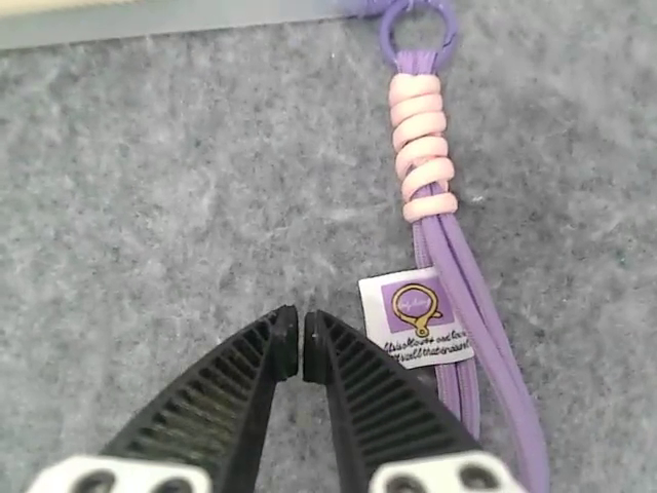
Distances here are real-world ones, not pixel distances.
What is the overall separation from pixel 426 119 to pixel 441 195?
24mm

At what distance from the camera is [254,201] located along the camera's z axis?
0.14m

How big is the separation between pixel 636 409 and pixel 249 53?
0.17m

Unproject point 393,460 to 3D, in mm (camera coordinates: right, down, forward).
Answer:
(9, 35, 77)

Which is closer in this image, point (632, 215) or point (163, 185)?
point (163, 185)

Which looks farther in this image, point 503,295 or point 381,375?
point 503,295

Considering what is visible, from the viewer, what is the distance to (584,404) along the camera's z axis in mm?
145

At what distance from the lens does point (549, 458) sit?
141 mm

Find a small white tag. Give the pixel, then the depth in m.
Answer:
(416, 319), 0.136 m

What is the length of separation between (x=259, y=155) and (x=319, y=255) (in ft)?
0.12

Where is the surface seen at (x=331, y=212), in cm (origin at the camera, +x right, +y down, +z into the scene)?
(-0.2, -1.1, 14.0)

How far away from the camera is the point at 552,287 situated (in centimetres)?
14.8

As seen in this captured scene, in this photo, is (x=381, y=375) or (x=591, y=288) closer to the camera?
(x=381, y=375)

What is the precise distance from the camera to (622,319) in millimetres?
150

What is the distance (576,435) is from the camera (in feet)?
0.47

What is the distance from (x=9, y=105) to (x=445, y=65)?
131 mm

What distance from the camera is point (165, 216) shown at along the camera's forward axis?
0.13 metres

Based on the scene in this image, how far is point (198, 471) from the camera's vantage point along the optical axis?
70mm
